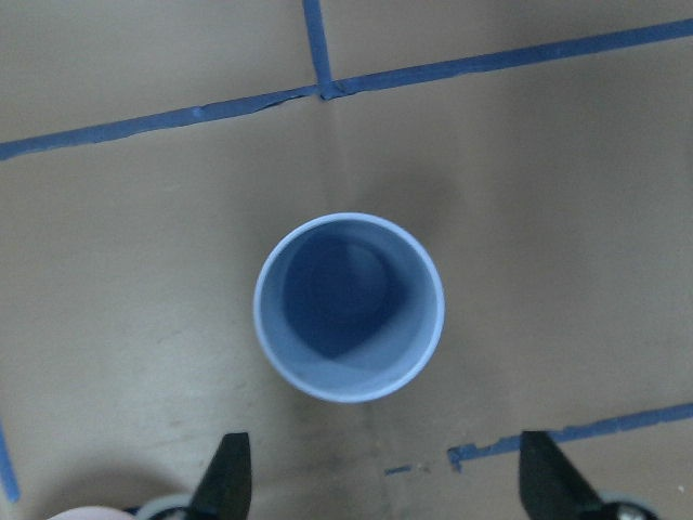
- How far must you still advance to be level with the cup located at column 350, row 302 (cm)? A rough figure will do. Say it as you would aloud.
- fifteen centimetres
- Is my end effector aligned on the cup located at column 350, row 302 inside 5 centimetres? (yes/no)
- yes
